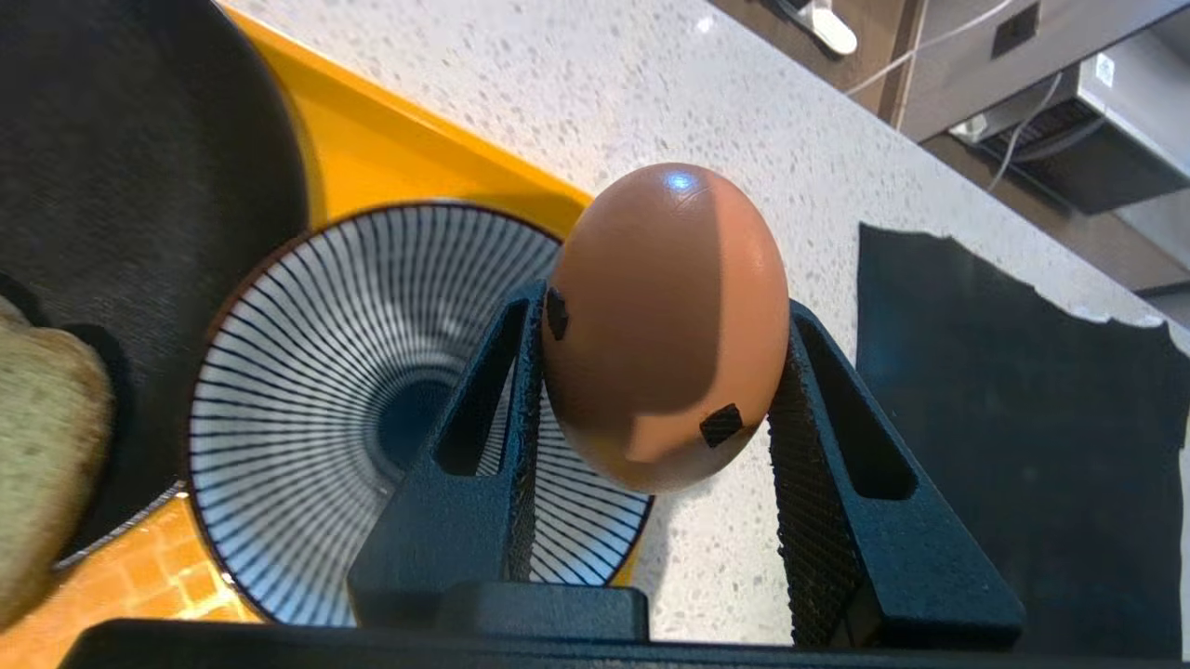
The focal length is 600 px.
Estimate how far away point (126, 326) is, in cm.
16.7
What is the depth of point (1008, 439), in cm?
31.8
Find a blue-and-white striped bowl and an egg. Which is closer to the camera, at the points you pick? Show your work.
Blue-and-white striped bowl: pixel (349, 333), depth ≈ 17.3 cm
Egg: pixel (667, 294), depth ≈ 8.9 cm
Compare the depths: 8.9 < 17.3
Closer: egg
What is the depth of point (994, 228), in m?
0.340
